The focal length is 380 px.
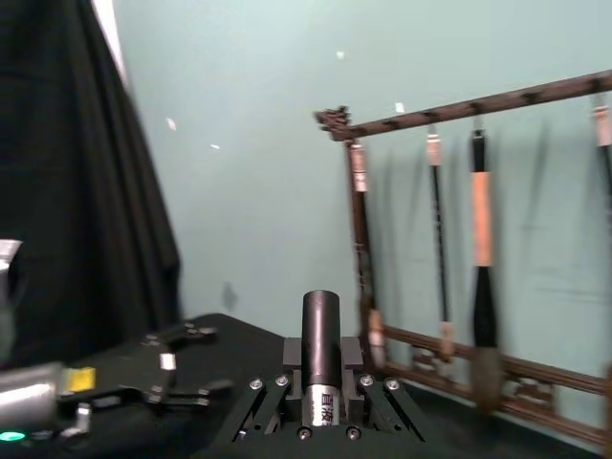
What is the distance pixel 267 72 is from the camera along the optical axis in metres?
0.599

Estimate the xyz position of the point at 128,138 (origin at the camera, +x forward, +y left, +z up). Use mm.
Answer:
(938, 439, 230)

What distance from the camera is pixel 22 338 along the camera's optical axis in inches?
32.26

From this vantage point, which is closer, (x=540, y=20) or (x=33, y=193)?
(x=540, y=20)

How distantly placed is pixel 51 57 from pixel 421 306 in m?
0.961

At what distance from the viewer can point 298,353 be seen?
0.484 ft

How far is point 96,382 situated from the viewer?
0.339 m

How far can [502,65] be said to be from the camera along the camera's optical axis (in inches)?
13.94

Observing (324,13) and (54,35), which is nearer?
(324,13)

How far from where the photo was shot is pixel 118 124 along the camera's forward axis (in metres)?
0.920

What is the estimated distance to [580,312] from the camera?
0.339 m

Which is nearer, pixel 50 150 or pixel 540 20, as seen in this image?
pixel 540 20

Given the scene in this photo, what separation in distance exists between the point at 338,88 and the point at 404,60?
0.103 metres

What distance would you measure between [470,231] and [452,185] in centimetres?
5.4

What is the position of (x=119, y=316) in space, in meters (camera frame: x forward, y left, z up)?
(0.944, 0.466, -0.217)

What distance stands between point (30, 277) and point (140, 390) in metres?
0.674

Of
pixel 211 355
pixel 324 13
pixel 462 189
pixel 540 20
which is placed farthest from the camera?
pixel 211 355

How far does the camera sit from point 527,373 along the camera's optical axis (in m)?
0.329

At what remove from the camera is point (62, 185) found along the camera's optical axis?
34.34 inches

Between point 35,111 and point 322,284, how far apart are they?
0.759 metres

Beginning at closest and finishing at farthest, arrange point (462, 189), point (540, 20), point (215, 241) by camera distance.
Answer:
point (540, 20) → point (462, 189) → point (215, 241)

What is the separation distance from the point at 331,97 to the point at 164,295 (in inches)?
27.60

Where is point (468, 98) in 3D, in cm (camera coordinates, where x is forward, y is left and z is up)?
(38.3, -16.8, 13.5)
